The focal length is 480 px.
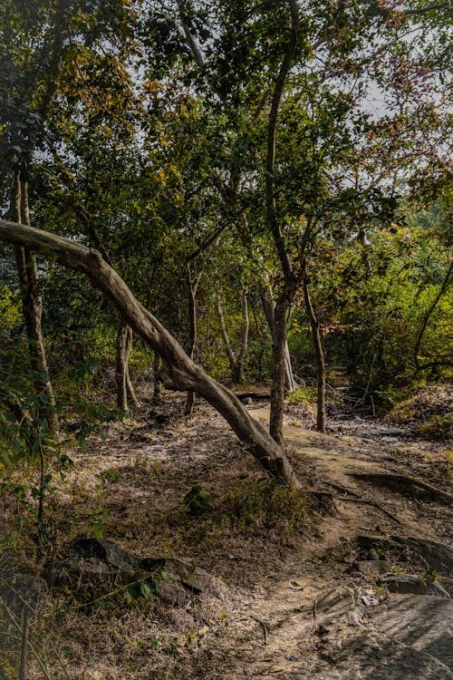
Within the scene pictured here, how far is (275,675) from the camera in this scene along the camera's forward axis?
2910 millimetres

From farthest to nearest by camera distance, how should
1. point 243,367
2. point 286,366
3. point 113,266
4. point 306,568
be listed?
1. point 243,367
2. point 286,366
3. point 113,266
4. point 306,568

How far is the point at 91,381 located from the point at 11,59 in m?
8.90

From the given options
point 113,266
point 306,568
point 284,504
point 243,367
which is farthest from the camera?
point 243,367

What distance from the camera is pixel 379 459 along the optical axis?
8.16 meters

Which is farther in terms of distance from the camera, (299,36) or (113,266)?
(113,266)

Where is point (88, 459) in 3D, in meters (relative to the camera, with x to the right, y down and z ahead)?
(-2.08, 1.79, 7.14)

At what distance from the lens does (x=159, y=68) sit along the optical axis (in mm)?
5070

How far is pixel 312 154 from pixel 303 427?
6.41 meters

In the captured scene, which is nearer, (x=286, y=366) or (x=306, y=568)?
(x=306, y=568)

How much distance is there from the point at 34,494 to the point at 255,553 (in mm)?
2454

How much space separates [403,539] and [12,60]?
6.75 metres

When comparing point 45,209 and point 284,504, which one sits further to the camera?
point 45,209

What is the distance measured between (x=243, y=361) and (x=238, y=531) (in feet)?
37.6

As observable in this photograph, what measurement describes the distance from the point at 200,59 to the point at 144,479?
775 centimetres

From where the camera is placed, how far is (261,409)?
11.7 meters

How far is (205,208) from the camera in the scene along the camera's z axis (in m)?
7.07

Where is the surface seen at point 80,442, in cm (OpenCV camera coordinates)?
(-98, 69, 317)

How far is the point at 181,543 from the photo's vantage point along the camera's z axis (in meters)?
4.77

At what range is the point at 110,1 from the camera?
4.91m

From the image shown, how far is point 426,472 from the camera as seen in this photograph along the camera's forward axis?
7.59 m

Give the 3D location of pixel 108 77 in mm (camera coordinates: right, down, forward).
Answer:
(-1438, -3189, 5777)

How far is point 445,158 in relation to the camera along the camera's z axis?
28.0 feet
